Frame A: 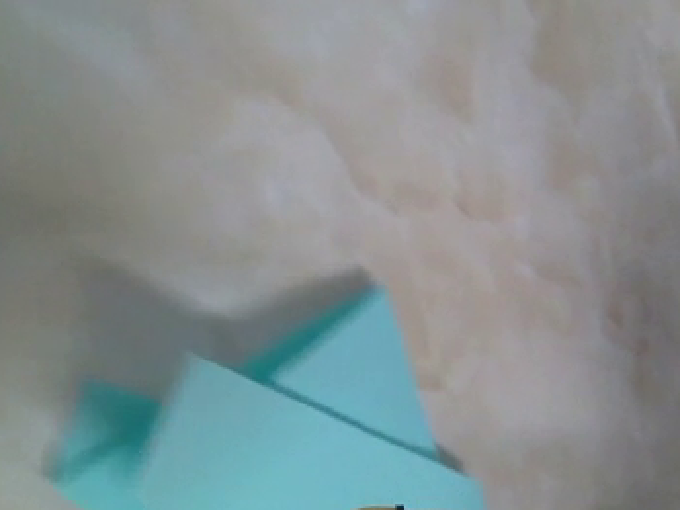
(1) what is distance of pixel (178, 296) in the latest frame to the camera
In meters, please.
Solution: 0.141 m
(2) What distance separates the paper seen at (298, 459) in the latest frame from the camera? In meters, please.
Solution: 0.142 m
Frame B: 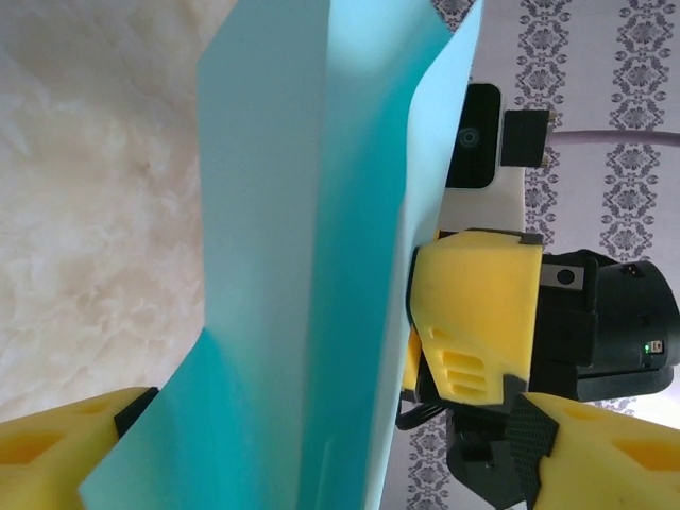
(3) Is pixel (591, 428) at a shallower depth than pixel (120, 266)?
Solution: yep
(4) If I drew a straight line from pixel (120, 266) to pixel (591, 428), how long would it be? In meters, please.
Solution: 0.249 m
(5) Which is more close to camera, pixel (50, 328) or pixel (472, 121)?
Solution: pixel (472, 121)
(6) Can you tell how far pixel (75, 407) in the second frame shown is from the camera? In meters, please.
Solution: 0.080 m
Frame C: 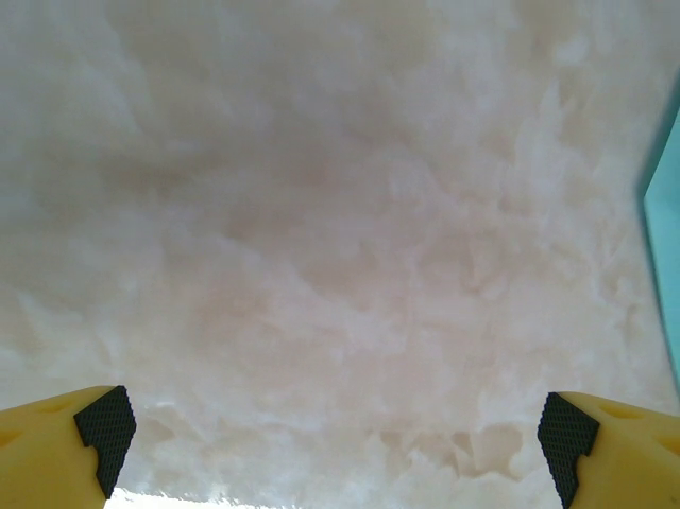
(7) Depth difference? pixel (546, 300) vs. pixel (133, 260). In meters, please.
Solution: 0.055 m
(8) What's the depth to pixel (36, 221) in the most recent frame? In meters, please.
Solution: 0.144 m
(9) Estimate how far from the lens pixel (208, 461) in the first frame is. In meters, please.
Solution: 0.128 m
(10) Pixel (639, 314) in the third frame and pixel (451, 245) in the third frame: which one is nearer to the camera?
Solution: pixel (451, 245) in the third frame
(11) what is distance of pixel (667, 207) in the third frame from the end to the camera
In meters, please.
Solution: 0.261 m
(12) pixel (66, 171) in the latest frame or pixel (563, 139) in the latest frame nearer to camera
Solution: pixel (66, 171) in the latest frame
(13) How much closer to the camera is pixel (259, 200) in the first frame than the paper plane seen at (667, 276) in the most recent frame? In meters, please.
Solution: 0.079 m
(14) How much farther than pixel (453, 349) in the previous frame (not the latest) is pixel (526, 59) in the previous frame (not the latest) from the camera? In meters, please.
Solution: 0.531 m
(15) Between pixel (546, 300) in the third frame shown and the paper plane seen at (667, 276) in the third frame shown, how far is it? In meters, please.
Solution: 0.083 m
